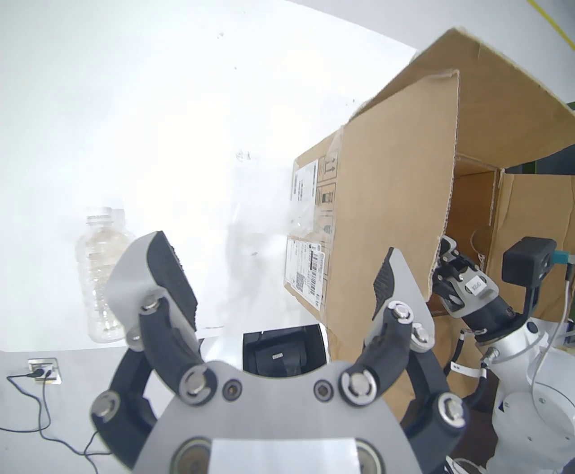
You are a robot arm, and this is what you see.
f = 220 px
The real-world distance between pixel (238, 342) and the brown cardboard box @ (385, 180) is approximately 69.2 cm.
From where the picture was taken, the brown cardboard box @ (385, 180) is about 16.8 cm away.
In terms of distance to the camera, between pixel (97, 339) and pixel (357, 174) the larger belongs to pixel (97, 339).
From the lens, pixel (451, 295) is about 28.5 cm away.
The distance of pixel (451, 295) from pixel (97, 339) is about 49.7 cm.
